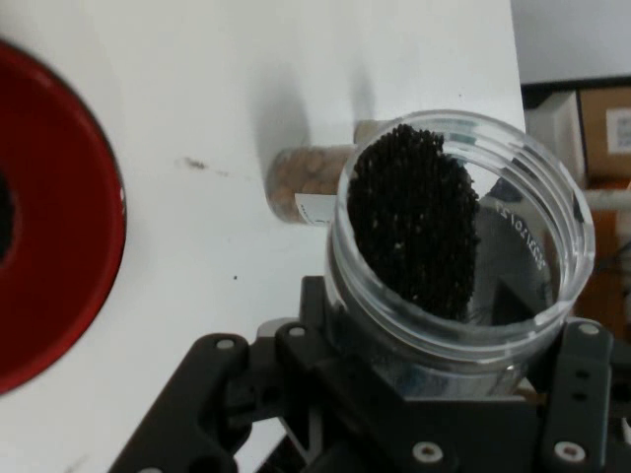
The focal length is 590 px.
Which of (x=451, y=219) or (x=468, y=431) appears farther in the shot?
(x=451, y=219)

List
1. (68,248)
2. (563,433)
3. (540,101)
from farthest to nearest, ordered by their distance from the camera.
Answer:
(540,101)
(68,248)
(563,433)

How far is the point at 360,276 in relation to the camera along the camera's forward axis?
0.144 m

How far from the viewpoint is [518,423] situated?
0.363 feet

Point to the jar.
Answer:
(463, 237)

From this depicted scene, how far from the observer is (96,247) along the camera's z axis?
305 millimetres

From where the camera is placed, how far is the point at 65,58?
0.340m

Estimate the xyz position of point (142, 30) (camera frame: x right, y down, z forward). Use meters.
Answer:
(-0.108, -0.128, 0.375)

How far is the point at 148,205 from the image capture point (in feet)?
1.275

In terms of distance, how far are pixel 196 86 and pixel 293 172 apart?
9.5cm

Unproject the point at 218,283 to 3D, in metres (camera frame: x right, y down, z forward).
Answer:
(-0.072, 0.035, 0.438)

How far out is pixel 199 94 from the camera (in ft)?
1.355

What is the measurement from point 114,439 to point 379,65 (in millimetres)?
398

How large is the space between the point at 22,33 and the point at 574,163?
1270mm

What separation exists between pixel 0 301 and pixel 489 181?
0.809ft

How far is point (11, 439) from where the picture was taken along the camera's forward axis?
1.094 ft

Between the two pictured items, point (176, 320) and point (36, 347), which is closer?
point (36, 347)

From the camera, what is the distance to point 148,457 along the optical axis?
99 millimetres
